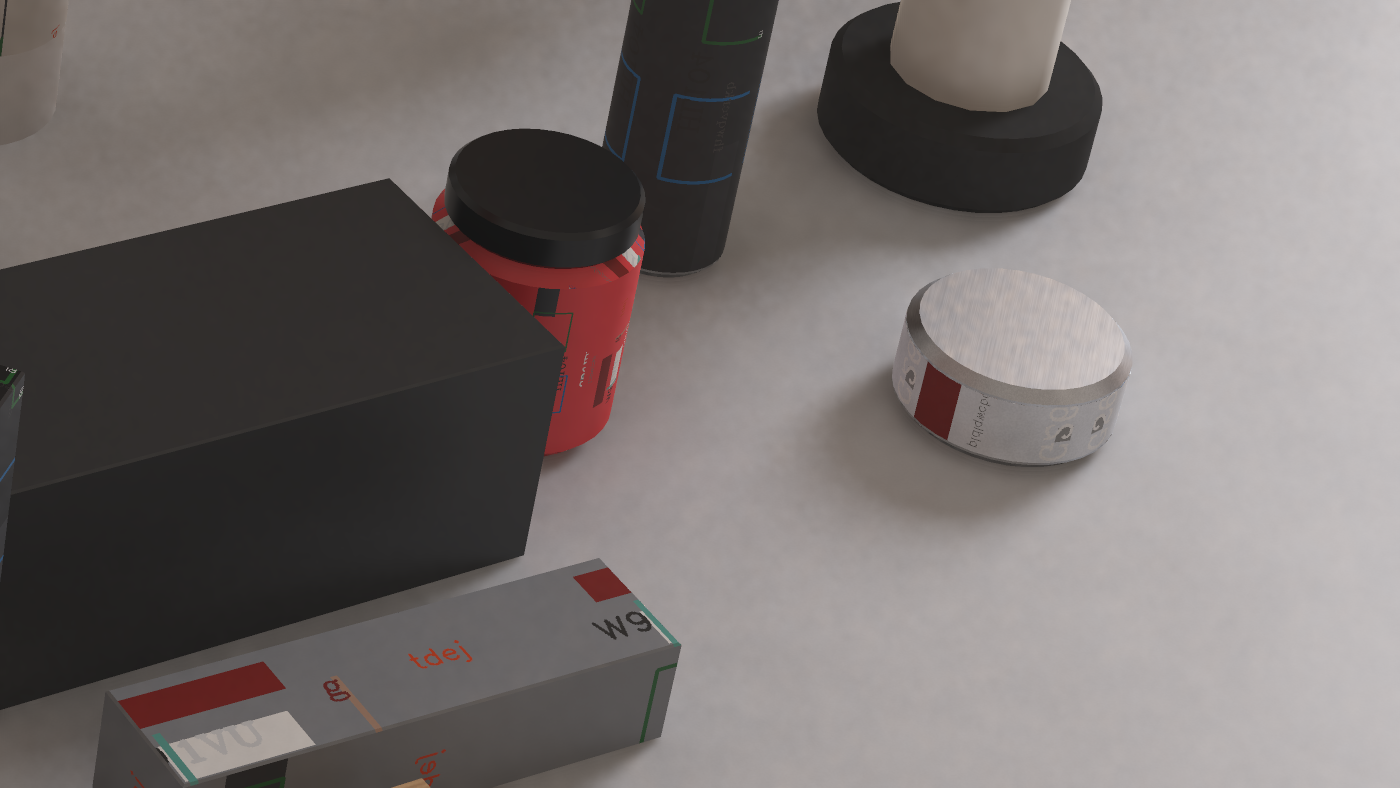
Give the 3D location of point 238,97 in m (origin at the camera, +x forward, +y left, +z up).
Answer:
(1.814, 0.179, 0.115)

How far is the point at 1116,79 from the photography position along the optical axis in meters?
1.948

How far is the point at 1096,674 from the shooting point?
5.284 feet

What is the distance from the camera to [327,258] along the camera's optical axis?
1.572m

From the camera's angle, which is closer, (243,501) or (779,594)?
(243,501)

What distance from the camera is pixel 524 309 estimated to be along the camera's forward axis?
1.569 metres

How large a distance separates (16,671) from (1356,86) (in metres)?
0.734

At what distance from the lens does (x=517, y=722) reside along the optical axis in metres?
1.490

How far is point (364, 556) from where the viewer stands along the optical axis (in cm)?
155.5

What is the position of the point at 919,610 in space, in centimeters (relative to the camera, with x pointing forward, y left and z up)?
(162.2, -7.6, -7.5)

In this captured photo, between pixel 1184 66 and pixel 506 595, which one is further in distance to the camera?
pixel 1184 66

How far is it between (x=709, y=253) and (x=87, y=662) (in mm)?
357

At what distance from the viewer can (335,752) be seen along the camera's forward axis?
1447mm

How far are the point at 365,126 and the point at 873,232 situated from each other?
20.1 cm

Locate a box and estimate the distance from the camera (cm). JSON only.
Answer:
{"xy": [409, 696], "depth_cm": 146.9}

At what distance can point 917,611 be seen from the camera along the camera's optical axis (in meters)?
1.622

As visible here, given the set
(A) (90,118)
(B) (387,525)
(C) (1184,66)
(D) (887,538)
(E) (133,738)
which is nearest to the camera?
(E) (133,738)

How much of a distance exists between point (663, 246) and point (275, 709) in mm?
356
